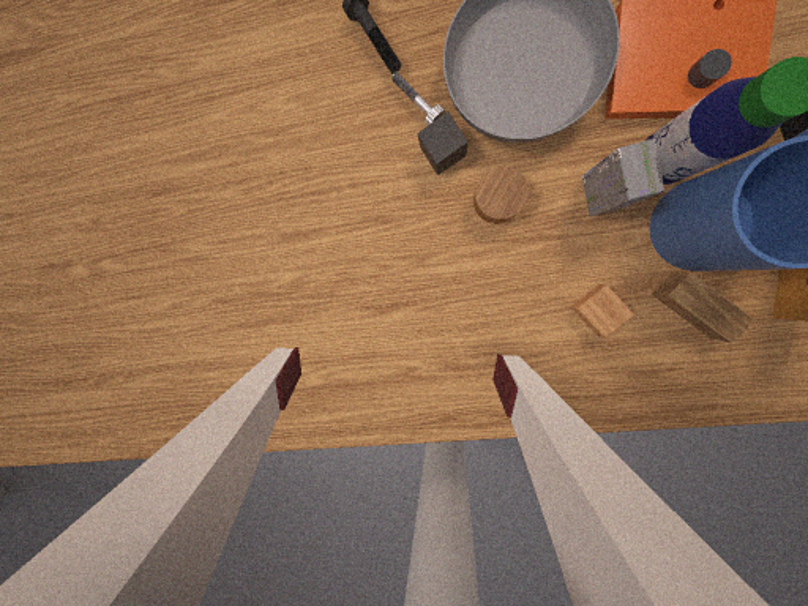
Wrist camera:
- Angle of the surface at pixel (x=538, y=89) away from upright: 90 degrees
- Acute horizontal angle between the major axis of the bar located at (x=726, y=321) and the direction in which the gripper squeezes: 36 degrees
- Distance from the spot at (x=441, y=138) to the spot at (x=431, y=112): 1.2 inches
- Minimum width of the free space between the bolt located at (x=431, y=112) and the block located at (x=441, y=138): 0.2 inches
